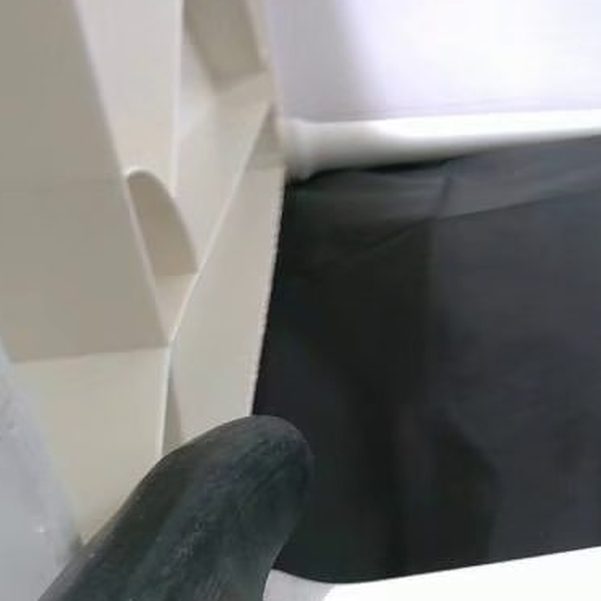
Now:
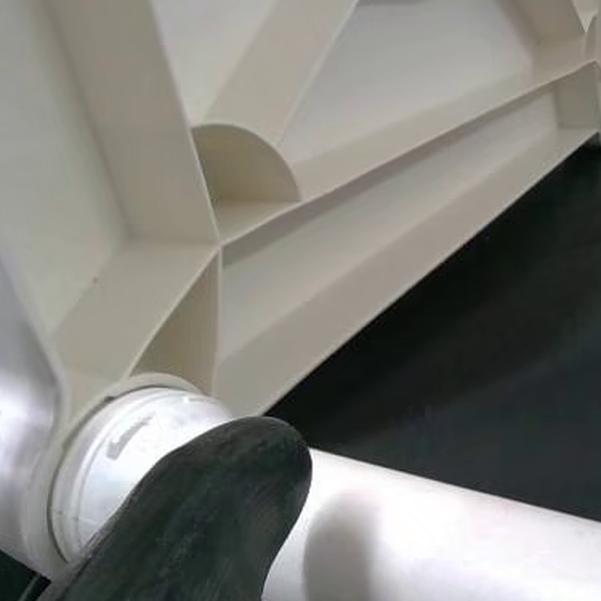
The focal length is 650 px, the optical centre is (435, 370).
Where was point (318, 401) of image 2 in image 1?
hidden
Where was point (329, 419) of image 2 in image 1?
hidden
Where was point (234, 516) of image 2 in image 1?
on the gripper
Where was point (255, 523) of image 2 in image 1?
on the gripper
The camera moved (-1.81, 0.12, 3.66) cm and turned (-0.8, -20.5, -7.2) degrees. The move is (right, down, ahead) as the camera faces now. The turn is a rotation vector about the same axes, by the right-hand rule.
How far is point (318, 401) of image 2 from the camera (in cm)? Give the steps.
In image 1: hidden, so can't triangulate
Estimated depth ≈ 20.1 cm
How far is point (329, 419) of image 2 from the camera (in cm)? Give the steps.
In image 1: hidden, so can't triangulate
Estimated depth ≈ 19.2 cm
